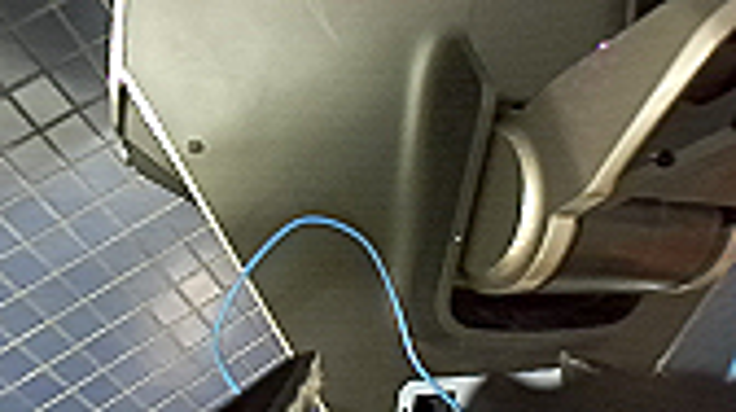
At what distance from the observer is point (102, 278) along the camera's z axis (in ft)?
1.81

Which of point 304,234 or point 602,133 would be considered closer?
point 602,133

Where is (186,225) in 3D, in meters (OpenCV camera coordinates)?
(-0.254, 0.013, 0.565)

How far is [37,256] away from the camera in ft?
1.71

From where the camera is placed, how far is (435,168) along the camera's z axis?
0.918ft

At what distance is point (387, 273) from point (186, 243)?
389 mm

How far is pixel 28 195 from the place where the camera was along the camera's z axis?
0.50m

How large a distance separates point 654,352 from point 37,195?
751 mm

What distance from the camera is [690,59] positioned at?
171 millimetres

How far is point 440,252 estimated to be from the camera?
11.15 inches

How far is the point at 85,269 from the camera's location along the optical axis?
0.54 metres

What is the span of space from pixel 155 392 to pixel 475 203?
23.90 inches

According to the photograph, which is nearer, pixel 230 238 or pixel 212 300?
pixel 230 238

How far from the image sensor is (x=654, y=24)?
0.18 metres

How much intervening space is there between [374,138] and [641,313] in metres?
0.33

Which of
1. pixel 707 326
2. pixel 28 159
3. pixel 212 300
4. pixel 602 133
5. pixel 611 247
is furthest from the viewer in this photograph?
pixel 707 326

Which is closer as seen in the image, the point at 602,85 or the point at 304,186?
the point at 602,85

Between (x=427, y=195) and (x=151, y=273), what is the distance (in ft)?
1.53

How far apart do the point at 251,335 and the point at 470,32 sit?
0.55m

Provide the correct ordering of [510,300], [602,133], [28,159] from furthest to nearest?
1. [28,159]
2. [510,300]
3. [602,133]

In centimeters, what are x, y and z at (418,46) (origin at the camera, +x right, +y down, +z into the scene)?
(3.9, -12.0, 27.5)

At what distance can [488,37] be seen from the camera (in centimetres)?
32.2

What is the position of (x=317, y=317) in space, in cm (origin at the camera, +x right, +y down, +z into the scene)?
(-3.3, 7.4, 28.7)
